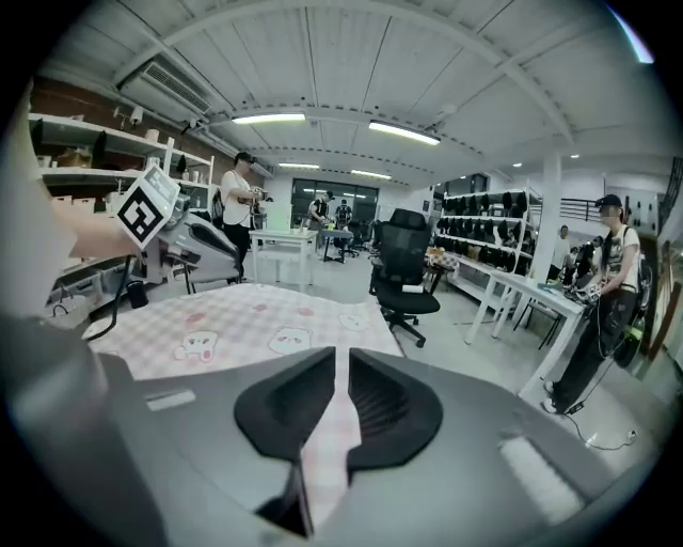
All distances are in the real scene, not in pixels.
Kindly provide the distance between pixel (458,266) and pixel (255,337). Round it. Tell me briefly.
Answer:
The distance separating pixel (458,266) and pixel (255,337) is roughly 299 cm.
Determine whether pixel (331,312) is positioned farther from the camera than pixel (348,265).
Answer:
No.
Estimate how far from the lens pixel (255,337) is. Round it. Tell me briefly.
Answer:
In camera coordinates, pixel (255,337) has a depth of 27 cm.
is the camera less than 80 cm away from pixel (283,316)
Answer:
Yes.
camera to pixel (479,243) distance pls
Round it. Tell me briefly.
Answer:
The z-distance from the camera to pixel (479,243) is 213 cm.
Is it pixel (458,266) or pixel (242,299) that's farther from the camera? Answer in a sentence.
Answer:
From the camera's viewpoint, the farther of pixel (458,266) and pixel (242,299) is pixel (458,266).
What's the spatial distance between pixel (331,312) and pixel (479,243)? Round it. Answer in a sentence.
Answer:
In the real scene, pixel (331,312) and pixel (479,243) are separated by 283 cm, point to point.
